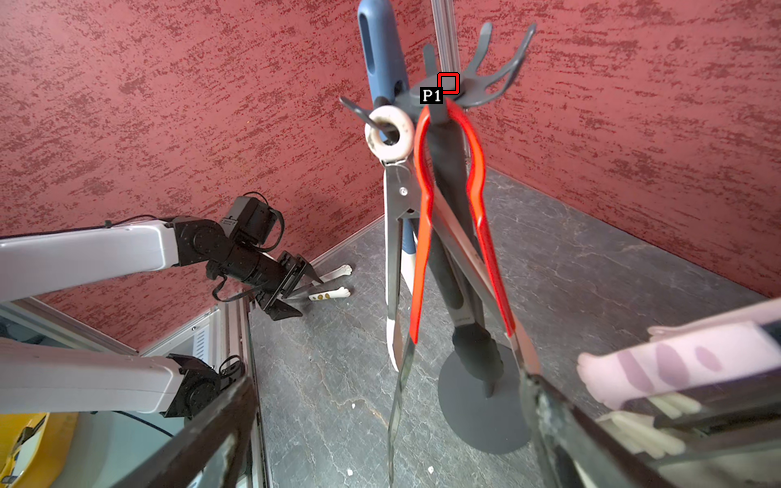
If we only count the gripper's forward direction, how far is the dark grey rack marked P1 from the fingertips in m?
0.084
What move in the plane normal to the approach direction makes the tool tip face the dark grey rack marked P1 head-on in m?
0.029 to the right, 0.091 up
